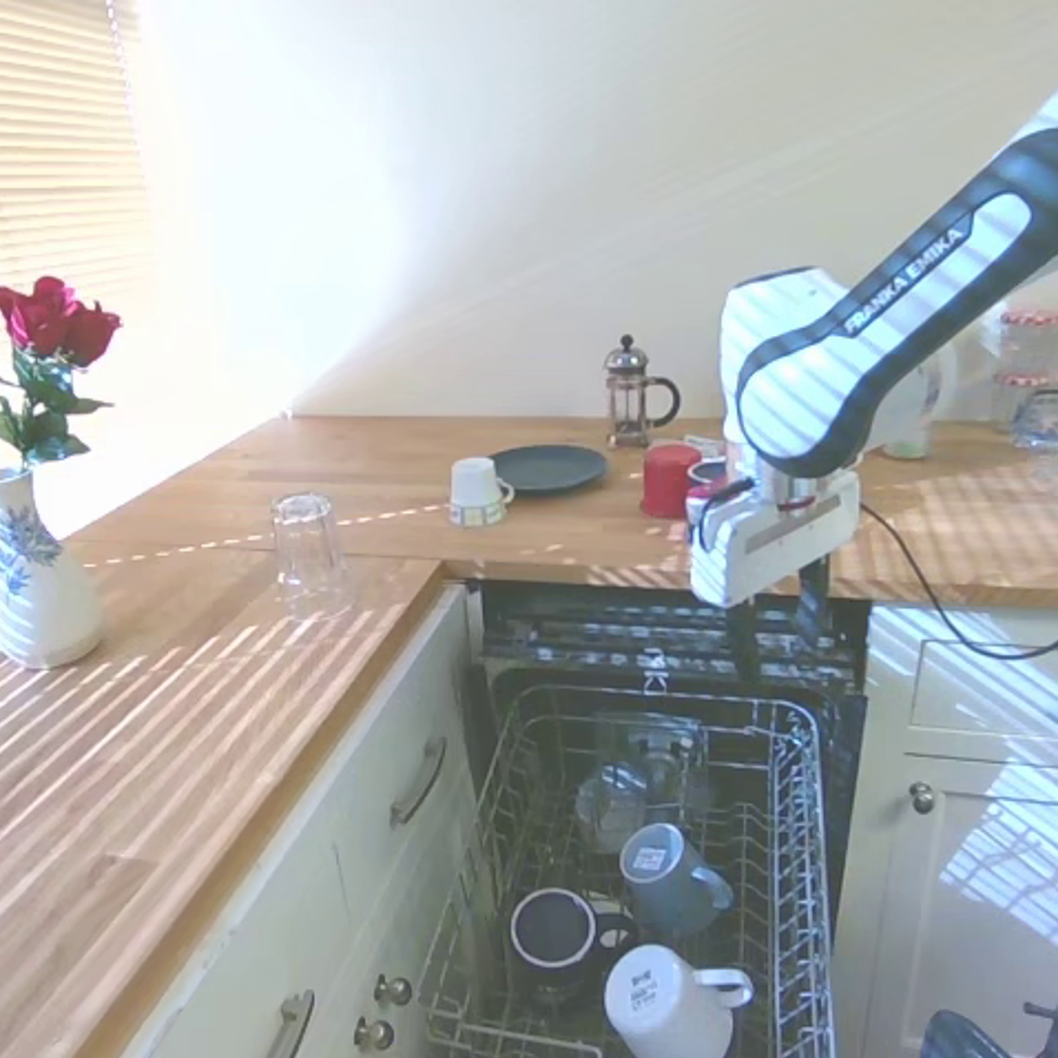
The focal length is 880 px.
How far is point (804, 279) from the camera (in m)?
0.665
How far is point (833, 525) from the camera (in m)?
0.791
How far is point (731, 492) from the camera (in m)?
0.716
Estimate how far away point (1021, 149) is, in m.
0.463
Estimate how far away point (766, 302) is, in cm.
67.0
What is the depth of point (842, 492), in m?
0.790
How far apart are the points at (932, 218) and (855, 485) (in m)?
0.332
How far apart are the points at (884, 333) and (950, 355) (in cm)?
13.8
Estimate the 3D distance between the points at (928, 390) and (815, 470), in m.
0.108
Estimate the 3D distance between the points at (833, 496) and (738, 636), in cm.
15.2
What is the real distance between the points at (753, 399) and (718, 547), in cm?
15.0
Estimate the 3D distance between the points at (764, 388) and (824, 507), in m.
0.239
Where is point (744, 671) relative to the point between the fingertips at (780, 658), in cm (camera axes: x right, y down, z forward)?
-4.0, 0.8, -2.6
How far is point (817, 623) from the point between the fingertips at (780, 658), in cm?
4.9
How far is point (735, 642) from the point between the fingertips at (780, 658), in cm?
6.5
